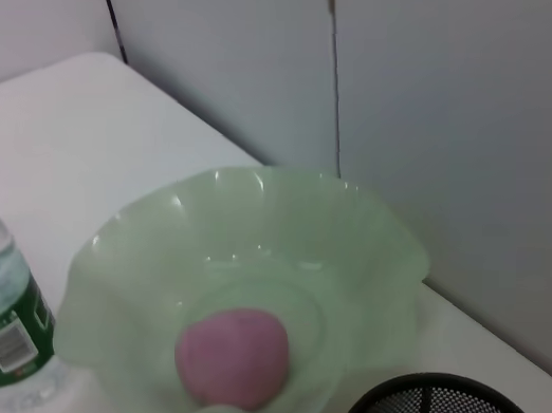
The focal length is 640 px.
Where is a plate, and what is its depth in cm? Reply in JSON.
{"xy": [378, 254], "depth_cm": 41.8}
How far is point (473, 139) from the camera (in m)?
0.343
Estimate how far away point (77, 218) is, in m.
0.517
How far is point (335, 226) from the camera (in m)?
0.444
